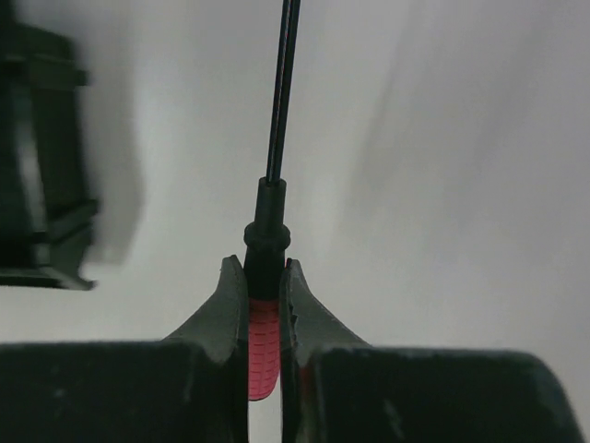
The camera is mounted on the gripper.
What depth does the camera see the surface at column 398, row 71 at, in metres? Roughly 0.271 m.
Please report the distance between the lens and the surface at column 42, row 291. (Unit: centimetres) It's about 30.3 cm away.
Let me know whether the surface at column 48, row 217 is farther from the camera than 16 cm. Yes.
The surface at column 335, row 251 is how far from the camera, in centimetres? 30.5 cm or so.
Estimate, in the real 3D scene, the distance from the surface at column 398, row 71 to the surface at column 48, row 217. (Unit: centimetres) 23.9 cm or so.
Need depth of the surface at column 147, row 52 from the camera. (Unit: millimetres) Approximately 260 mm.
